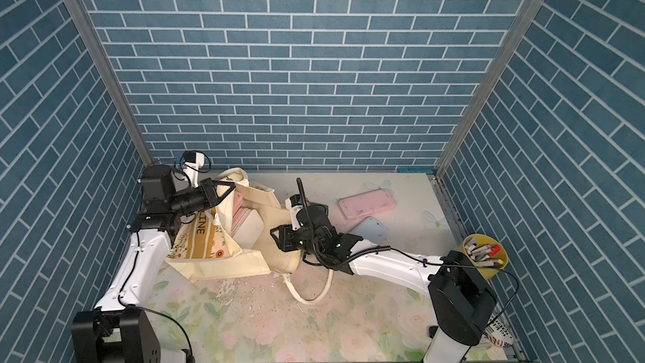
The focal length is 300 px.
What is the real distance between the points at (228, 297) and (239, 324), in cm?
8.7
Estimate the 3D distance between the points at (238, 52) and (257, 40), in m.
0.070
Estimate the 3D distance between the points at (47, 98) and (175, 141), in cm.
46.8
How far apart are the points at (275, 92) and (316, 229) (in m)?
0.544
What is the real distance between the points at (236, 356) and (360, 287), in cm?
41.2
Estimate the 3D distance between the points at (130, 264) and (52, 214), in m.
0.380
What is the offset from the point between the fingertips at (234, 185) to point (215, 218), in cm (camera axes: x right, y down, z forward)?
-3.9, 8.1, -5.0
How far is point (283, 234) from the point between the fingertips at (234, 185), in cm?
18.0
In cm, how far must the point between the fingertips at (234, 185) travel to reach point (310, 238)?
24.8
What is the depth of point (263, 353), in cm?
80.5
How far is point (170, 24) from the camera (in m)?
0.838
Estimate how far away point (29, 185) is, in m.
0.653
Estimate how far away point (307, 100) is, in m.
1.020
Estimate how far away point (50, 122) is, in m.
0.715
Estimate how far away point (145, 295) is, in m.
0.482
